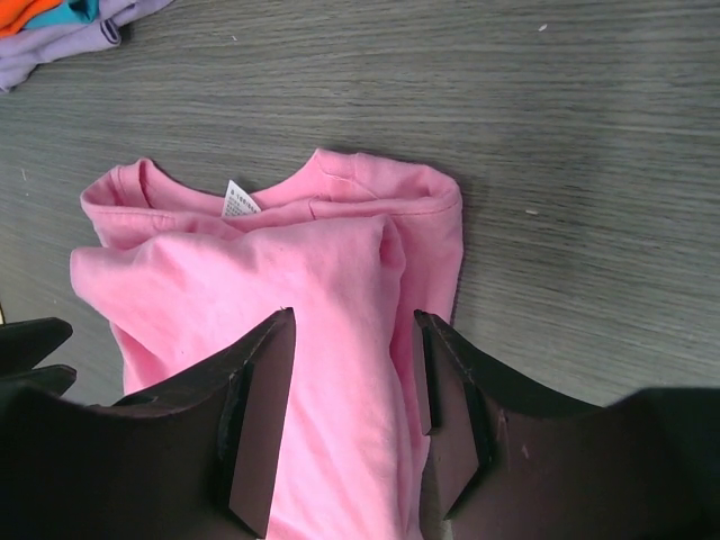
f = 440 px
How far does the camera sit from pixel (308, 268)? [metres] No need to be exact.
0.17
Can you tell how far pixel (573, 172) is from the camera? [metres] No need to be exact.
0.16
Does pixel (227, 437) or pixel (420, 272) sit farther from the camera?
pixel (420, 272)
How much distance lies between pixel (227, 437) and pixel (420, 272), point to point? [metres] No need to be exact.
0.12
how far is it pixel (224, 110) to pixel (682, 263)
[metres] No need to be exact.
0.22
